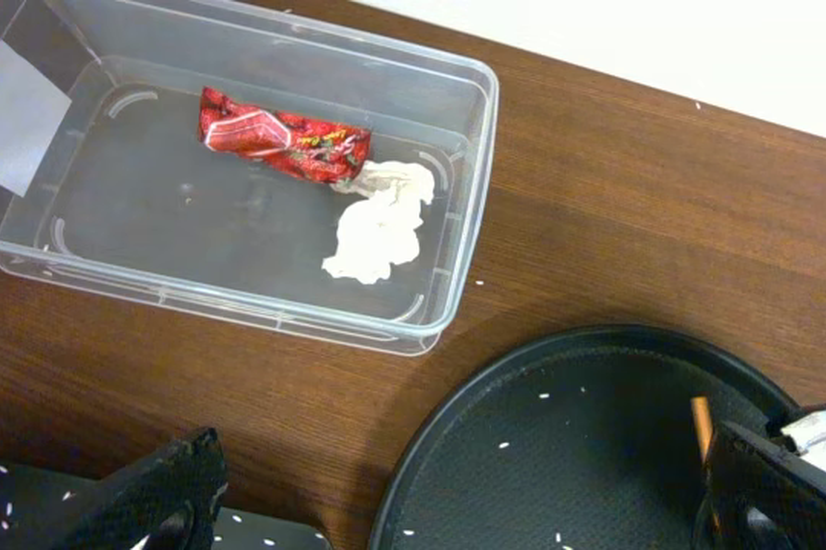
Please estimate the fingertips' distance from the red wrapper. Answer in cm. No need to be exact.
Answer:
roughly 34cm
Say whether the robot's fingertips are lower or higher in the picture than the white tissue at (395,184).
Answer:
Lower.
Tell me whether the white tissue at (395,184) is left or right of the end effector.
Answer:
left
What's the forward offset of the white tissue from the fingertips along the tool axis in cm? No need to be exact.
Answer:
29cm.
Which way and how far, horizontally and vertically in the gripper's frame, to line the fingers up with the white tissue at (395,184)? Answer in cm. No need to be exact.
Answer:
6cm to the left; 3cm down.
